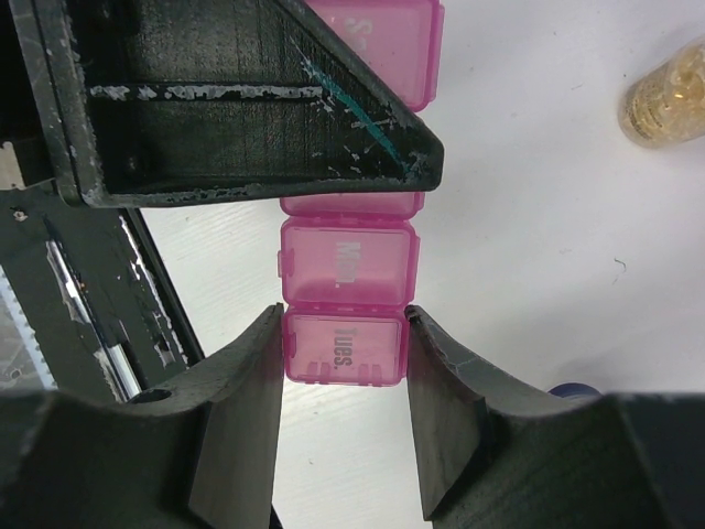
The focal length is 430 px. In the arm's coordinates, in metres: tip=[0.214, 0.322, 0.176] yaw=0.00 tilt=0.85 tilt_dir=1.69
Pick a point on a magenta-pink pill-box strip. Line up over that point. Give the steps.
Magenta-pink pill-box strip: pixel (348, 254)
Spot straight below the gripper: (347, 314)
Error right in the picture ≈ 0.004 m
Error up in the picture ≈ 0.021 m
Picture right, in the arm's axes = (cos(yaw), sin(yaw)) = (cos(0.00), sin(0.00)) = (1.000, 0.000)
Picture up, in the arm's axes = (-sin(yaw), cos(yaw)) = (0.000, 1.000)
Move = error right · picture right + error up · picture up = 0.004 · (1.000, 0.000) + 0.021 · (0.000, 1.000) = (0.004, 0.021) m
New position = tip + move = (0.214, 0.322) + (0.004, 0.021) = (0.218, 0.343) m
Length of the move = √(0.004² + 0.021²) = 0.021 m
Lined up already (within 0.02 m)? 0.021 ≥ 0.02, so no
